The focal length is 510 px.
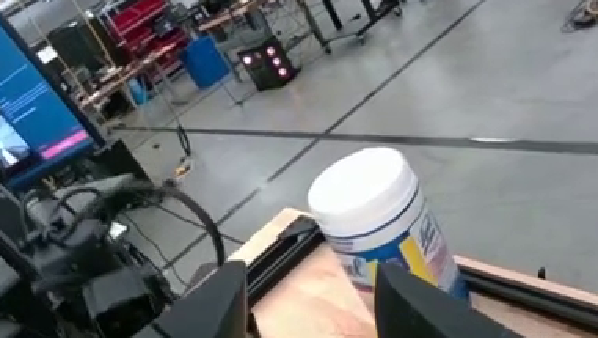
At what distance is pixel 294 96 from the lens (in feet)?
15.790

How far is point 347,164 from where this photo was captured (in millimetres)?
538

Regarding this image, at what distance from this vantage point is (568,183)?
2.073m

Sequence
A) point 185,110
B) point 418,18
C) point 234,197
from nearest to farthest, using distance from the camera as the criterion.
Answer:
point 234,197 < point 418,18 < point 185,110

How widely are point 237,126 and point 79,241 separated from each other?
14.977 ft

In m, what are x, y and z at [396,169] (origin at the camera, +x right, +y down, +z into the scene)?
(0.091, 0.001, 0.491)

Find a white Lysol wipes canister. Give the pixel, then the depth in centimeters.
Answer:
[390, 225], 48.0 centimeters

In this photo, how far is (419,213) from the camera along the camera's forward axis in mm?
498

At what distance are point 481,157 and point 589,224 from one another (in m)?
0.743

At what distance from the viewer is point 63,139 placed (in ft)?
3.437

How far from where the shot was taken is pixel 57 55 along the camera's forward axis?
5343mm

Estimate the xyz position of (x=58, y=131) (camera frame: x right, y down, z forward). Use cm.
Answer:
(-50.3, -7.9, 104.0)

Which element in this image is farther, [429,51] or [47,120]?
[429,51]

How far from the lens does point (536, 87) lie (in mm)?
2846

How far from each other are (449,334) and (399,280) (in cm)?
2.2

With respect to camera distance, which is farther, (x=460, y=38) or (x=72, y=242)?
(x=460, y=38)

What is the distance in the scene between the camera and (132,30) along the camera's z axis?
5.741 meters

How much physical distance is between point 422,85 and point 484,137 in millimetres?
1011
